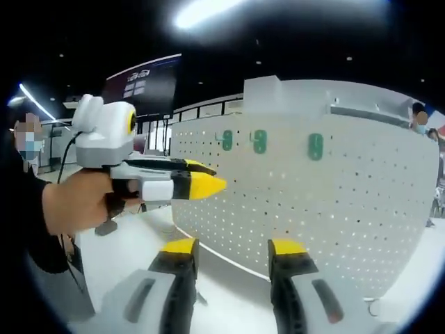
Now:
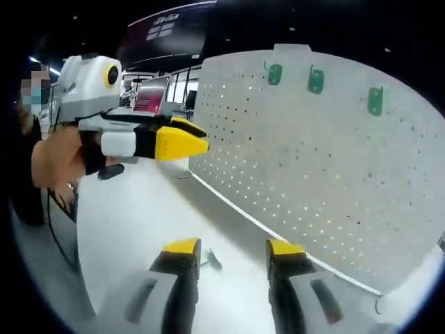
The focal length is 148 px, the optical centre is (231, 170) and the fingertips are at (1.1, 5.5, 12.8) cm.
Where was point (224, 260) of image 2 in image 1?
[209, 297]
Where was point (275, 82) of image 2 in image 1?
[228, 148]
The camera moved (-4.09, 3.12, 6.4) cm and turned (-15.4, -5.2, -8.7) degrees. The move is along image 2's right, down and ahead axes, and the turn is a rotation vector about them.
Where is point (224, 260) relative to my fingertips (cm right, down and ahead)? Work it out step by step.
Match in image 1: (209, 297)
Lens distortion: too large to triangulate
Depth by eye ≈ 22.2 cm
Right of the camera ≈ -1.3 cm
Down from the camera ≈ 15.6 cm
Offset = (right, down, depth) − fingertips = (-1.3, 15.6, 22.2) − (1.1, 5.5, 12.8) = (-2.4, 10.1, 9.4) cm
Between the fingers? no
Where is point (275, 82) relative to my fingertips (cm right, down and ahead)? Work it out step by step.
Match in image 1: (228, 148)
Lens distortion: too large to triangulate
Depth by eye ≈ 22.4 cm
Right of the camera ≈ 8.0 cm
Down from the camera ≈ -16.1 cm
Offset = (right, down, depth) − fingertips = (8.0, -16.1, 22.4) − (1.1, 5.5, 12.8) = (6.9, -21.6, 9.6) cm
Between the fingers? no
